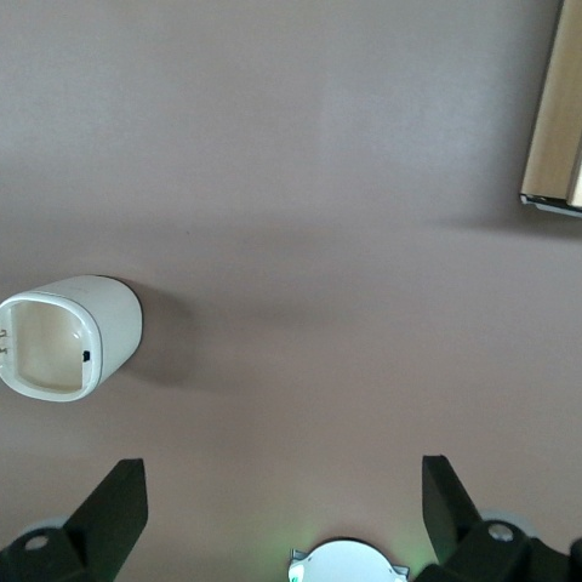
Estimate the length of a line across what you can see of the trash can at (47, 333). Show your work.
Real size ≈ 13.6 cm
Endpoints: (38, 287), (62, 400)
Size in pixels = √((62 - 38)² + (400 - 287)²) = 116 px
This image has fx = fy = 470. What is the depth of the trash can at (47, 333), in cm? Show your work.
Depth = focal length · real size / size in pixels = 470 · 13.6 / 116 = 55.1 cm
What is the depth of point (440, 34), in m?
0.535
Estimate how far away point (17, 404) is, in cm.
73.1
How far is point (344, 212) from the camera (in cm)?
60.0
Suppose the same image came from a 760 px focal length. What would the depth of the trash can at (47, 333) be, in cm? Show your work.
Depth = focal length · real size / size in pixels = 760 · 13.6 / 116 = 89.1 cm
